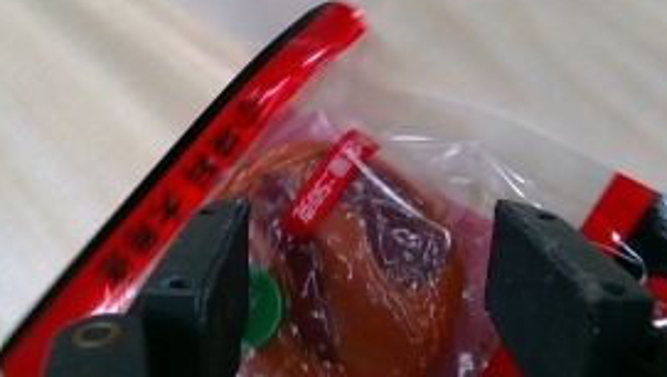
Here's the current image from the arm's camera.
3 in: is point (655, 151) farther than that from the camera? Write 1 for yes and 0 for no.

1

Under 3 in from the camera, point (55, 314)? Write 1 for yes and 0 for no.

0

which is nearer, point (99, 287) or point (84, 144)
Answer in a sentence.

The closer one is point (99, 287).

